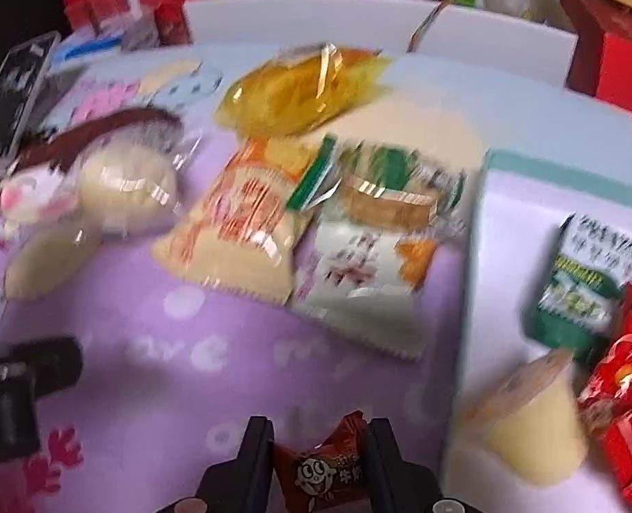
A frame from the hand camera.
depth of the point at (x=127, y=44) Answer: roughly 48.3 centimeters
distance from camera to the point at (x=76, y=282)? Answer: roughly 20.1 centimeters
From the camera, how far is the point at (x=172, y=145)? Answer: roughly 26.6 centimeters
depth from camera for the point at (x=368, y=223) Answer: roughly 19.0 centimeters
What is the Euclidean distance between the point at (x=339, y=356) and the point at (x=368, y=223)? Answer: roughly 6.1 centimeters
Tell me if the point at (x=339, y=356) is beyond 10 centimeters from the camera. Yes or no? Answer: yes
